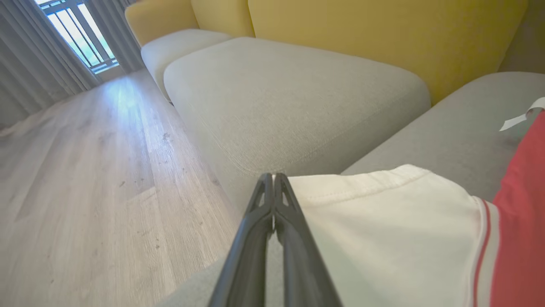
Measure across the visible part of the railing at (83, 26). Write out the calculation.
Physical size ≈ 40.6 cm
Edge pixels: (65, 40), (93, 19)
Size in the image = √((93 - 65)² + (40 - 19)²) = 35 px
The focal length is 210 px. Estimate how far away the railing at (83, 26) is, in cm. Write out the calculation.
Depth = focal length · physical size / size in the image = 210 · 40.6 / 35 = 243.6 cm
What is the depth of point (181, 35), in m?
1.628
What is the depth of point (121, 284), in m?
0.632
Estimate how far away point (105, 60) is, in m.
2.618
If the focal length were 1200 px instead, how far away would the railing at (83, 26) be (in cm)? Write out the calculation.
Depth = focal length · physical size / size in the image = 1200 · 40.6 / 35 = 1392.0 cm
